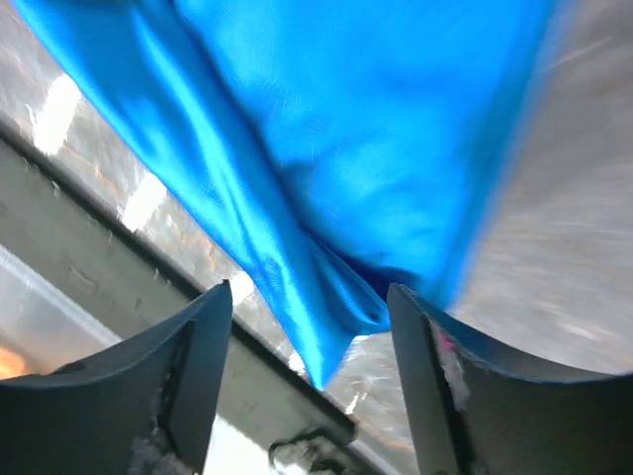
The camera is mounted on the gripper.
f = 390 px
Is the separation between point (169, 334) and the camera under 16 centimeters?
yes
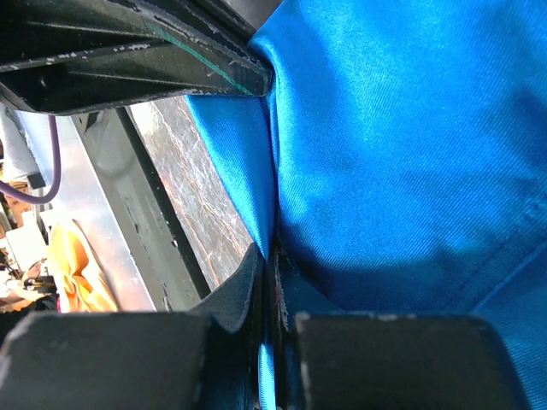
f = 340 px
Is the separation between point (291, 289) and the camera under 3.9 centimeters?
no
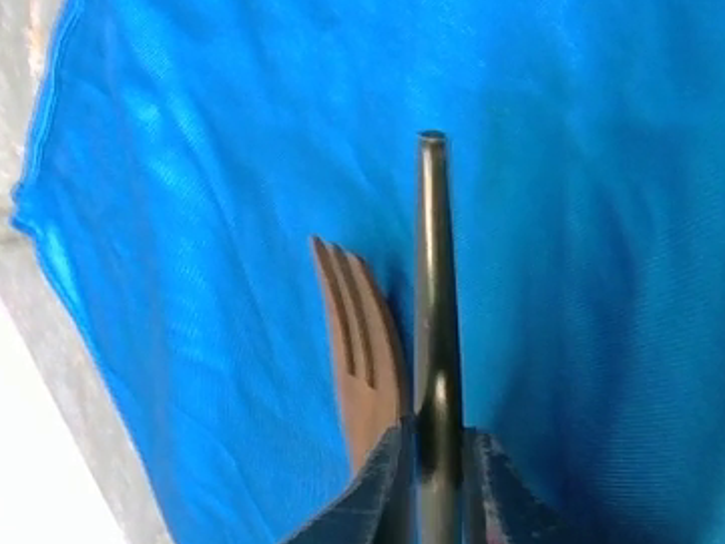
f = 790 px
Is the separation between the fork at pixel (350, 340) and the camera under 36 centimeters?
yes
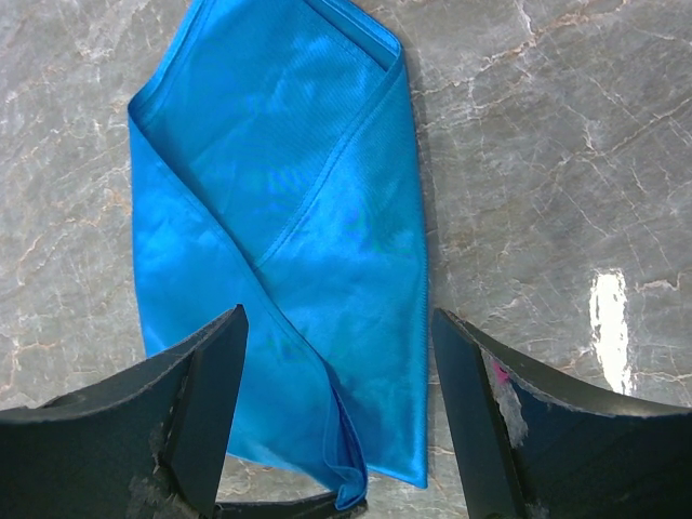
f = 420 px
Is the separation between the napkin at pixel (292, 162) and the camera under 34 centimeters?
yes
